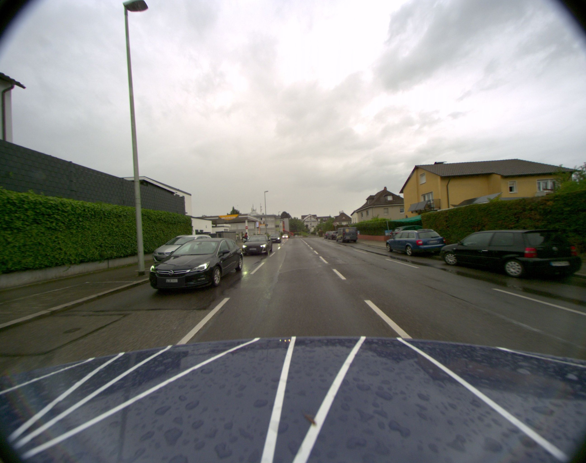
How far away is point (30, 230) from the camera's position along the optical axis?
669 cm

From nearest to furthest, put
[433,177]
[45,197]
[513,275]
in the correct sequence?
[513,275], [45,197], [433,177]

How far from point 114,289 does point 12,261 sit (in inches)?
120

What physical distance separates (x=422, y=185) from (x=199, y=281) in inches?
1174

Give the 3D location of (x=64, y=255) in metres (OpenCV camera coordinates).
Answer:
(-8.54, 0.81, 7.64)

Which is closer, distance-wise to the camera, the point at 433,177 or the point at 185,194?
the point at 433,177

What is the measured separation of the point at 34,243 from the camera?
6785mm

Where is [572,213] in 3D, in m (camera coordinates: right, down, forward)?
(9.96, -0.72, 7.38)

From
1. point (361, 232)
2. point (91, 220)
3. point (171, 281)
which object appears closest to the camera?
point (171, 281)

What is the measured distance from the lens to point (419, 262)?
393 inches

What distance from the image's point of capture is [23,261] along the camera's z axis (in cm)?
650

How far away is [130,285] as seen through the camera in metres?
6.89

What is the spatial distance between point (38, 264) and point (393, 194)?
1856 inches

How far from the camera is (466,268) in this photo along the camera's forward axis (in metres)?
8.01

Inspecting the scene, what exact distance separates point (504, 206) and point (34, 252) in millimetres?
18698

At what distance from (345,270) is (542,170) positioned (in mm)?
28723

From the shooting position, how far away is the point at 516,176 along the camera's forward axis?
70.3 ft

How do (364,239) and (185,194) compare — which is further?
(185,194)

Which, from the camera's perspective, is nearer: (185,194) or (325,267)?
(325,267)

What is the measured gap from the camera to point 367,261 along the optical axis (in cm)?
1118

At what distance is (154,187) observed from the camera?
47.2 ft

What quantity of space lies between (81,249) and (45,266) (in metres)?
1.30

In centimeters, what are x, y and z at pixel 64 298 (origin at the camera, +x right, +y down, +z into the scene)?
(-622, 175, 557)
